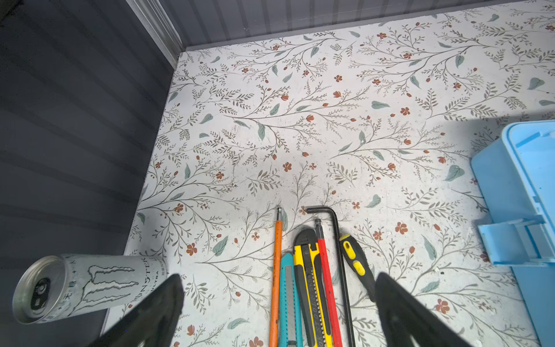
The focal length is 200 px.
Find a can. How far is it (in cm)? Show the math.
Location: (70, 284)
Edge pixels: (81, 255), (94, 310)
Apparent size = √((94 − 81)² + (310 − 255)²) = 57 px
Physical size ≈ 5.8 cm
Depth = focal length × physical size / apparent size = 200 × 5.8 / 57 = 20.4 cm
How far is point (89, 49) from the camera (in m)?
0.344
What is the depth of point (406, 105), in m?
0.361
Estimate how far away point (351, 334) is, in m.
0.249
